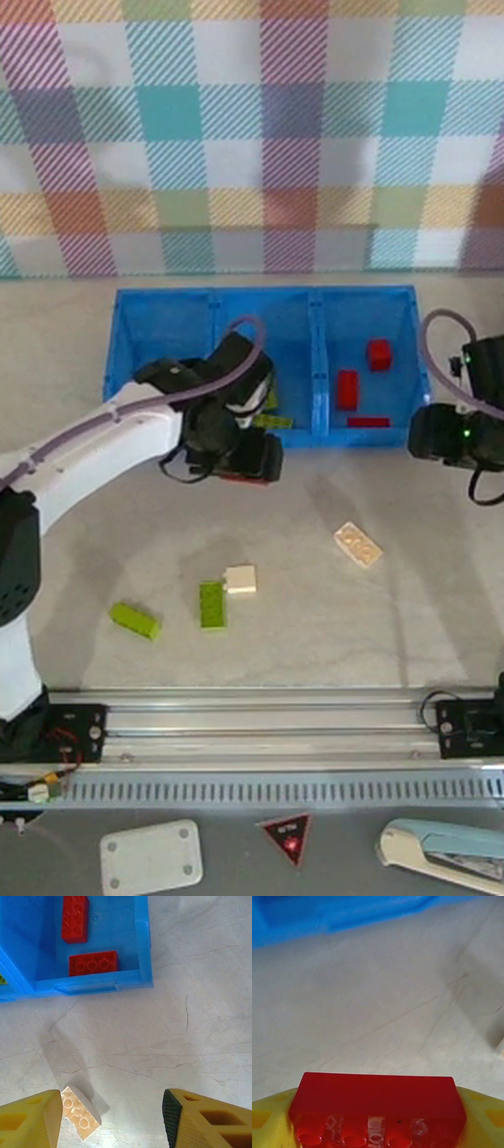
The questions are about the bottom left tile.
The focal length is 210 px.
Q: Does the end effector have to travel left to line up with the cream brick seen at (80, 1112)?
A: yes
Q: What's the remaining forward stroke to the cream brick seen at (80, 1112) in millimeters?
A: 117 millimetres
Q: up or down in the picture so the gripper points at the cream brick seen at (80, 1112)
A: down
